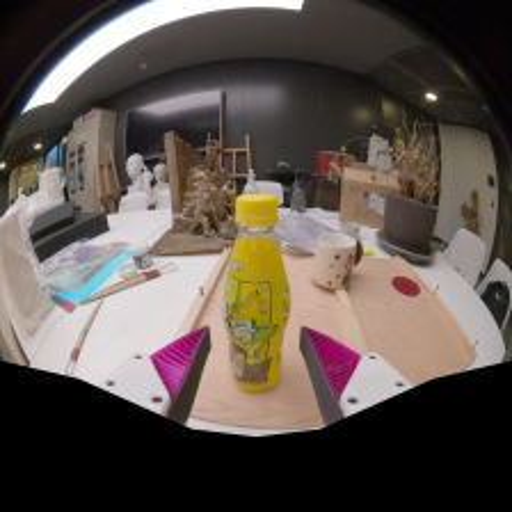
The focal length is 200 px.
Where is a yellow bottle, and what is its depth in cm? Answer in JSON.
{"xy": [257, 291], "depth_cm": 14.4}
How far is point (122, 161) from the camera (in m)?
2.323
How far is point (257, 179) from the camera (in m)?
2.470
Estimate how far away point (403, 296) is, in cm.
37.1
